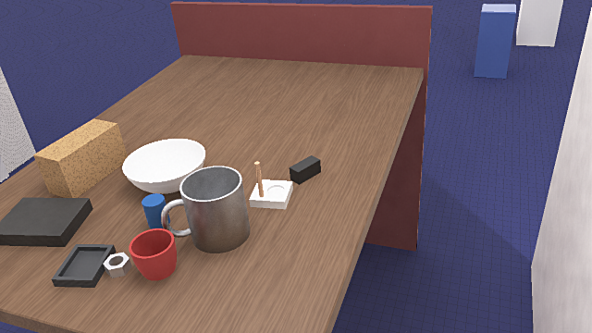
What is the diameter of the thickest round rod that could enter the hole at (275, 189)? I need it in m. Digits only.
0.029
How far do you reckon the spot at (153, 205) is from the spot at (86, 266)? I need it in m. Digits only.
0.128
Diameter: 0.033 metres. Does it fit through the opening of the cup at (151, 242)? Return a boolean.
true
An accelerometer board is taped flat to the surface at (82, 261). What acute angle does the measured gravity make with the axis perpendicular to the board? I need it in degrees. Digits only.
0
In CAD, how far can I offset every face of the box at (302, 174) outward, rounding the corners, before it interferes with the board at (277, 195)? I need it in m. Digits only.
0.014
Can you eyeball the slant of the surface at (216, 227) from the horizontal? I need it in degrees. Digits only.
90
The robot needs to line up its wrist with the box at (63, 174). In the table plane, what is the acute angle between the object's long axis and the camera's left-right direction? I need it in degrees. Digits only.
63
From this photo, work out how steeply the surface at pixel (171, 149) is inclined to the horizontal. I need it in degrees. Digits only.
64
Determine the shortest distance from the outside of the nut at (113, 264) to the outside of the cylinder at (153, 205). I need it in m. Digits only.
0.073
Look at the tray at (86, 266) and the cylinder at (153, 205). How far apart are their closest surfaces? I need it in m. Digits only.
0.064
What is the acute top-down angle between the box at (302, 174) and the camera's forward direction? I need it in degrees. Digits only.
51
